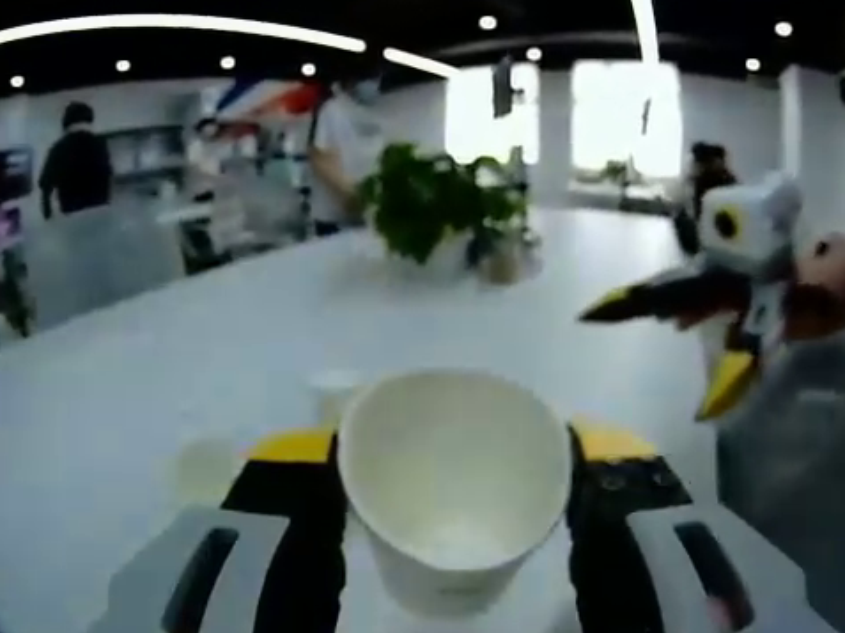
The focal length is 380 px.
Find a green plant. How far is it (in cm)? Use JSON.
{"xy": [424, 199], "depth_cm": 72.3}
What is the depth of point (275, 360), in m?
0.513
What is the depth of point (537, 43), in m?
4.332
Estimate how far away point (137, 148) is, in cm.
333.5
